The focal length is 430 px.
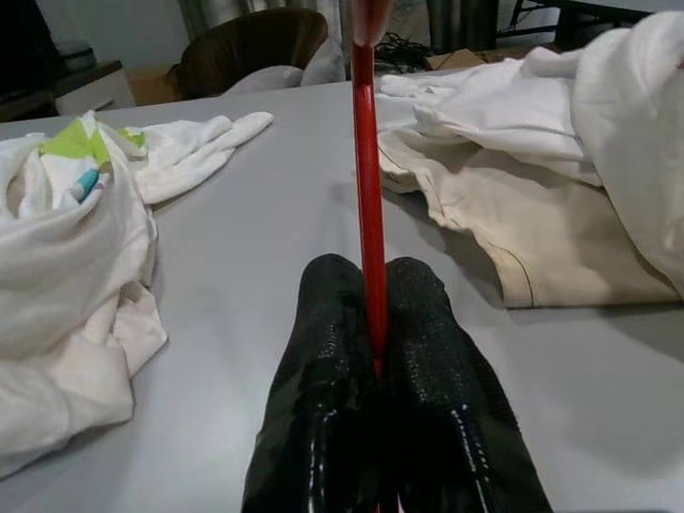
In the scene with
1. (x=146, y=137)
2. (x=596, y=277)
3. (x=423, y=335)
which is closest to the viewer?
(x=423, y=335)

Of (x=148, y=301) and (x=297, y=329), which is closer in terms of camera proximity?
(x=297, y=329)

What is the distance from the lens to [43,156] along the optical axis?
0.993 feet

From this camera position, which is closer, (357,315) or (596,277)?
(357,315)

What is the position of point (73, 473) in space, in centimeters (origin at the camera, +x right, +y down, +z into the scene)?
(-10.8, 8.9, 17.1)

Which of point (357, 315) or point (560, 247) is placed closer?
point (357, 315)

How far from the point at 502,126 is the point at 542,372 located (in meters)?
0.15

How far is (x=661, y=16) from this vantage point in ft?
0.80

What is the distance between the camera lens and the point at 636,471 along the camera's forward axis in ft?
0.51

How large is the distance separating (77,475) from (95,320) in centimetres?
8.2

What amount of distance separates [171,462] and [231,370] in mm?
48

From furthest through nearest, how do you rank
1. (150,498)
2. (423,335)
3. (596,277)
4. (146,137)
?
(146,137) > (596,277) > (150,498) > (423,335)

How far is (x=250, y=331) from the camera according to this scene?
0.23m

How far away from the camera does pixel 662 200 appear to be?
19.5 cm

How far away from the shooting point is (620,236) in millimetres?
228

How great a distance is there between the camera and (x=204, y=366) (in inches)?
8.43

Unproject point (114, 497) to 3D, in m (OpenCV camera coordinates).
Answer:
(-0.087, 0.094, 0.163)

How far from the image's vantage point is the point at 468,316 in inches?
8.84

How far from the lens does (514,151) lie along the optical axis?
254 millimetres

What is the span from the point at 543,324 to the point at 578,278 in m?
0.03

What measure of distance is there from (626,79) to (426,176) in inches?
4.74

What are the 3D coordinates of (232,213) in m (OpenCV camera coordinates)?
(-0.088, -0.030, 0.346)

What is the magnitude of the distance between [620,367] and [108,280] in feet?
0.87
